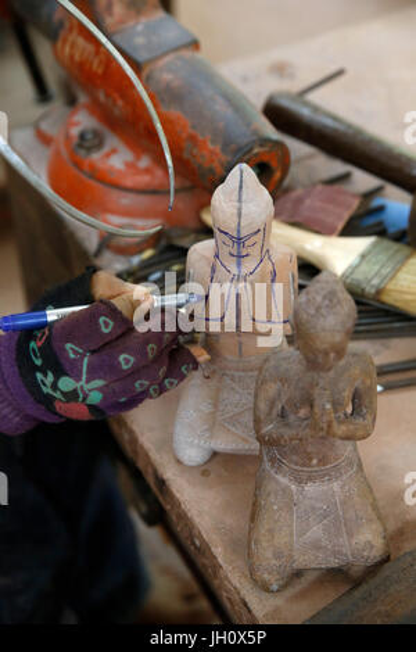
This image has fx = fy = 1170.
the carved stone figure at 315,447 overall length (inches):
8.3
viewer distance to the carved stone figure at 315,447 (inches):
32.2
